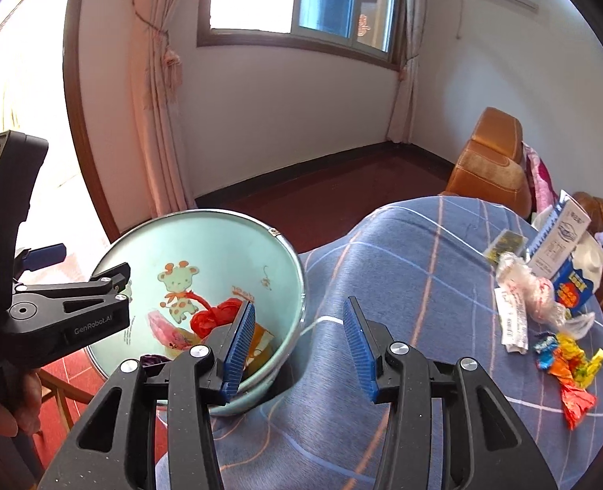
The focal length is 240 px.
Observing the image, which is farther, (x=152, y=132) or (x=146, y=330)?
(x=152, y=132)

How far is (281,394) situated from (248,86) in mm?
1240

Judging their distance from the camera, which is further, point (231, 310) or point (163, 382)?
point (231, 310)

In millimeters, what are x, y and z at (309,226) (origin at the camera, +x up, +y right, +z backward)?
(99, 45, -1286)

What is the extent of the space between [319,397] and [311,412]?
1.1 centimetres

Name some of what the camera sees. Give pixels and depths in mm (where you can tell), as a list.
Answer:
- red bag (214, 317): 304 mm
- crumpled clear bag (524, 283)
- pink plastic bag (163, 330): 264 mm
- blue checked cloth (419, 261): 226 mm
- orange snack packet (260, 340): 224 mm
- receipt (510, 323)

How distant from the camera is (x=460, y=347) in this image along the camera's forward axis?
161 mm

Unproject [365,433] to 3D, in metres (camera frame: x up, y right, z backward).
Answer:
(-0.112, 0.038, -0.109)

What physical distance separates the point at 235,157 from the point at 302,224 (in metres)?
0.509

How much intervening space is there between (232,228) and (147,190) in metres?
0.888

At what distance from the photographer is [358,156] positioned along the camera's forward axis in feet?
6.624

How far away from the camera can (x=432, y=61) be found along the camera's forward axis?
5.343ft

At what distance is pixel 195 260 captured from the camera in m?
0.308

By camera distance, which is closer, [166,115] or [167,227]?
[167,227]

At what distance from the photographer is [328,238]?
1.235 meters

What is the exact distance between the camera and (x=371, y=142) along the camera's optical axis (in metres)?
2.062

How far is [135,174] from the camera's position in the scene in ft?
2.696

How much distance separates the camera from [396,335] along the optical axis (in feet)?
0.538
